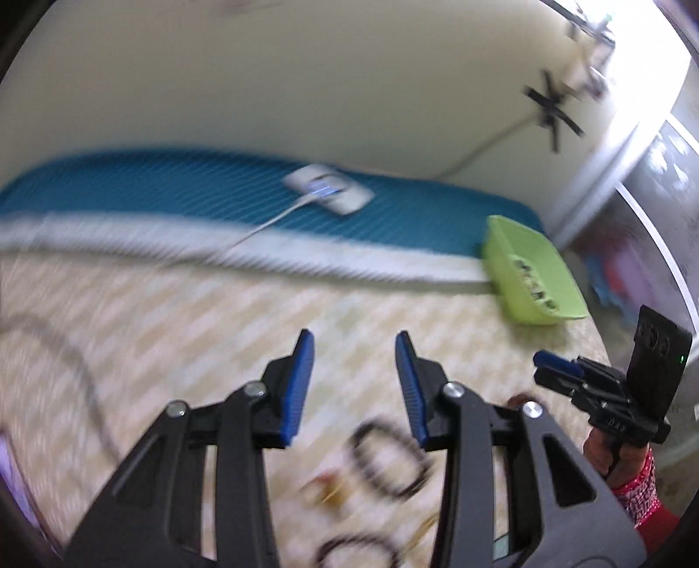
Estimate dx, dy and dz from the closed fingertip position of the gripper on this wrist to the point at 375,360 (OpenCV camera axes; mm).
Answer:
(19, 29, 78)

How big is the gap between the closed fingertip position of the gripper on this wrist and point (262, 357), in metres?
0.083

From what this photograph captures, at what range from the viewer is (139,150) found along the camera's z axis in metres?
0.226

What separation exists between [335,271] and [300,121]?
0.634 feet

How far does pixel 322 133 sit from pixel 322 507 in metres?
0.378

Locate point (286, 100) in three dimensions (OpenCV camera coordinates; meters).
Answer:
(-0.076, -0.207, 0.251)

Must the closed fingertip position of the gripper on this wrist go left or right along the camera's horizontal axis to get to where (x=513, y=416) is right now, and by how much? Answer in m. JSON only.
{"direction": "right", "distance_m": 0.048}

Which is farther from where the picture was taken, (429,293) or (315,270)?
(429,293)

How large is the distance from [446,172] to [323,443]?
1.369 feet

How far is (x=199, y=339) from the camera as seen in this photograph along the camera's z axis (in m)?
0.167

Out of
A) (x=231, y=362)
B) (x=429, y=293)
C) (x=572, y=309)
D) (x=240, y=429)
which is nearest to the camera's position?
(x=240, y=429)

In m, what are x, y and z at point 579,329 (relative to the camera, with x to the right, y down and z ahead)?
(0.407, 0.088, 0.349)

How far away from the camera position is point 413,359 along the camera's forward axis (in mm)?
93

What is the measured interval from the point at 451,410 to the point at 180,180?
332 mm

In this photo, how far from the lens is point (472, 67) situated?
24.2cm

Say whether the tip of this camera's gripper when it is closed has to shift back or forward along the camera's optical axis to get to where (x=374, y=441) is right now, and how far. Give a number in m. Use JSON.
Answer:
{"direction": "forward", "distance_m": 0.038}

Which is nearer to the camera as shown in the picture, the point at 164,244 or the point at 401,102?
the point at 164,244

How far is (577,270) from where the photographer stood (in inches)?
20.84

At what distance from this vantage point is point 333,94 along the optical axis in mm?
259

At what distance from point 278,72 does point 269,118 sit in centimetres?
6.1

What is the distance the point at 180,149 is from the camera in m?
0.252

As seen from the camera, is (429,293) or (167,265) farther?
(429,293)

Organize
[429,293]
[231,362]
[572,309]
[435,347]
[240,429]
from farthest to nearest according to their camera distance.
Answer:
[572,309]
[429,293]
[435,347]
[231,362]
[240,429]

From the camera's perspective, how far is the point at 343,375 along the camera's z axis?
0.192 metres

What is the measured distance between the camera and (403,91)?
270 millimetres

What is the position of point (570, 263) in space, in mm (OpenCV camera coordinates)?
(586, -47, 547)

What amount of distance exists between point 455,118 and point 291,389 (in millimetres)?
394
